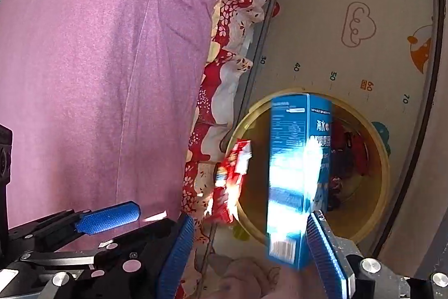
Question: What's the blue carton near [301, 118]'s width?
Answer: 6.7 cm.

Question: Report the depth value at the blue carton near [301, 118].
Answer: 24.5 cm.

